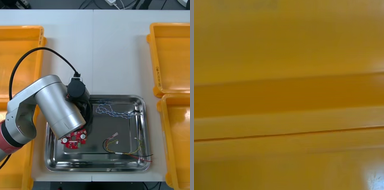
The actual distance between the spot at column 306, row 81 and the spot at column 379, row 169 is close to 120 millimeters.
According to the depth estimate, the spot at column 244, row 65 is 213 millimeters from the camera.
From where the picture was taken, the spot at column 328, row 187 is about 255 millimeters away.
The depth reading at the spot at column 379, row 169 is 251 millimeters.
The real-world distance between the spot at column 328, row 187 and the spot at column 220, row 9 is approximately 195 millimeters.
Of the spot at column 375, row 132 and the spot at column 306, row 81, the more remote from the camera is the spot at column 306, row 81.
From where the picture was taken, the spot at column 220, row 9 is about 198 millimeters away.
